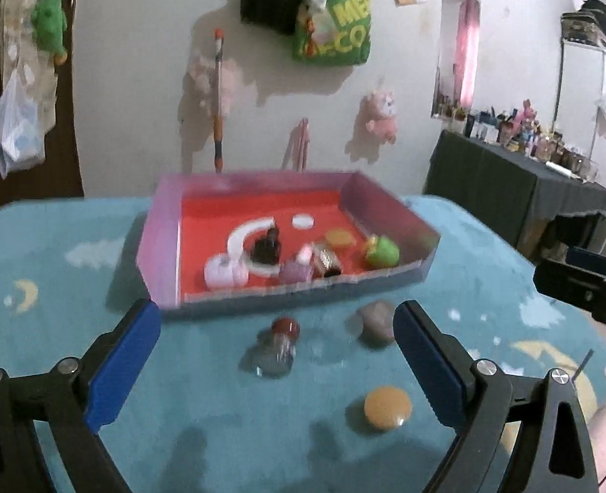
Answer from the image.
Depth to point (463, 162), please. Use inches. Answer in a sentence. It's roughly 50.8 in from the lens.
Depth to point (228, 214), please. Use inches. Answer in a sentence. It's roughly 17.4 in from the lens.
Depth to point (211, 23), please. Use inches. Answer in a sentence. It's roughly 36.7 in from the lens.
Depth to point (266, 471), please. Use inches. Answer in a sentence. It's roughly 6.3 in from the lens.
Depth to point (115, 321), please. Use inches. Answer in a sentence. It's roughly 9.7 in from the lens.
Depth to point (28, 267), please. Use inches. Answer in a sentence. It's roughly 10.7 in from the lens.
Checking: how far is point (131, 408) from point (266, 471), in inches? Tell me briefly. 4.3 in
